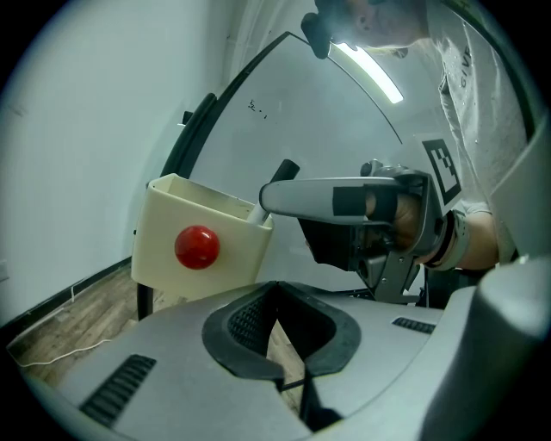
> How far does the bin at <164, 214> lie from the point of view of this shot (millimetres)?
83mm.
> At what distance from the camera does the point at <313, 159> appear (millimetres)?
271mm.
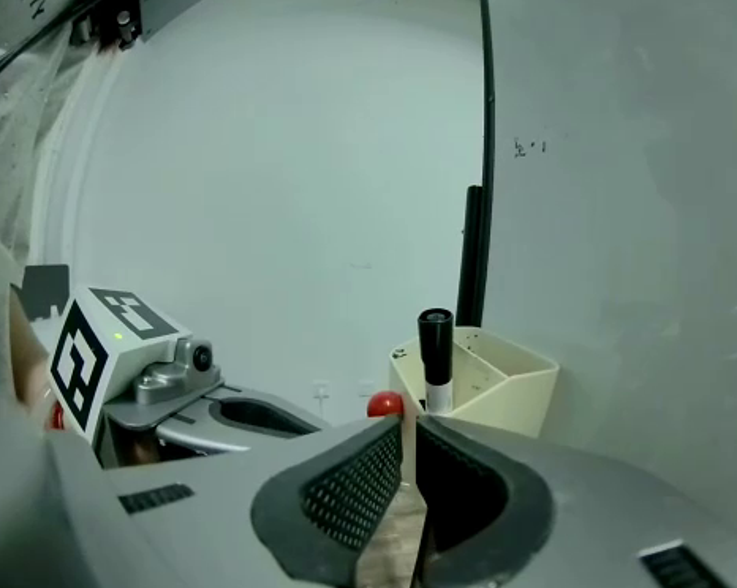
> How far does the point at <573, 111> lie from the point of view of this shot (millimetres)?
119mm.
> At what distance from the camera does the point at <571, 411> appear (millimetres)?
118mm.
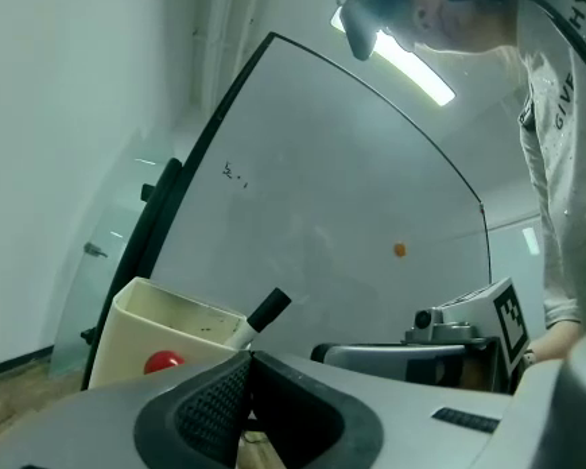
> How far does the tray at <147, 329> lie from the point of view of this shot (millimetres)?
115mm.
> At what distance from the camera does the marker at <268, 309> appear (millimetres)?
160mm.
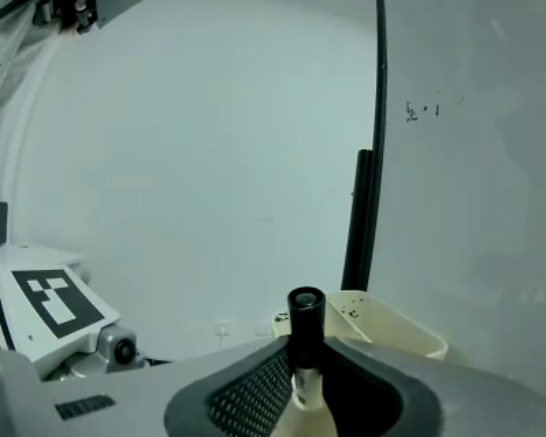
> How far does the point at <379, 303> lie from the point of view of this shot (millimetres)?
176mm.
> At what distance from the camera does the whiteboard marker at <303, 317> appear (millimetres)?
88mm.
